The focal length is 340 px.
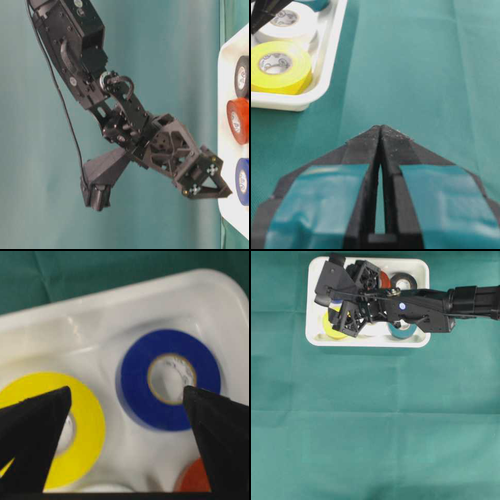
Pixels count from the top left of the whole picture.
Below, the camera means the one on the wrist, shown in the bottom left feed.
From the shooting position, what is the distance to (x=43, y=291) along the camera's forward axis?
0.245 metres

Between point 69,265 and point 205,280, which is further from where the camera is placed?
point 69,265

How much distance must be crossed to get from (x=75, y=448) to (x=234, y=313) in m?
0.142

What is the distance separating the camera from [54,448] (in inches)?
5.18

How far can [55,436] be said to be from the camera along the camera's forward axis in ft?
0.438

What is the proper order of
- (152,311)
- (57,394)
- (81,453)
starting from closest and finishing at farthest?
1. (57,394)
2. (81,453)
3. (152,311)

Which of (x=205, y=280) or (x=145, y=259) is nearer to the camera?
(x=205, y=280)

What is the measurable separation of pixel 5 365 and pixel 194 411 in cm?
13.9

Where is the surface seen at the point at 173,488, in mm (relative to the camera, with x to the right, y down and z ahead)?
(35, 81, 239)

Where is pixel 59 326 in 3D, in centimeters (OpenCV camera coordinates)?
(-4.1, -3.1, 21.4)

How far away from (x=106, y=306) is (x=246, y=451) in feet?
0.483

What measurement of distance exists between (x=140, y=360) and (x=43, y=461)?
0.416ft

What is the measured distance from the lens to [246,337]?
9.58 inches

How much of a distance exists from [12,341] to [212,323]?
0.144m

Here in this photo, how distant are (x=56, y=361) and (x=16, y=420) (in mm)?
139

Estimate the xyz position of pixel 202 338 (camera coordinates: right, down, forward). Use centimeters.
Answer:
(6.1, -2.8, 26.2)

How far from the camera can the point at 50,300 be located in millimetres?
244

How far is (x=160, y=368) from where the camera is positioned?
254 millimetres

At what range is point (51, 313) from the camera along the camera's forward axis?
20.3 centimetres

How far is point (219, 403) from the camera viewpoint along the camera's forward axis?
116 millimetres

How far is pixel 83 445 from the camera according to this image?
0.211 meters

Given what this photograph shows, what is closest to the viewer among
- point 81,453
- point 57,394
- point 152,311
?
point 57,394
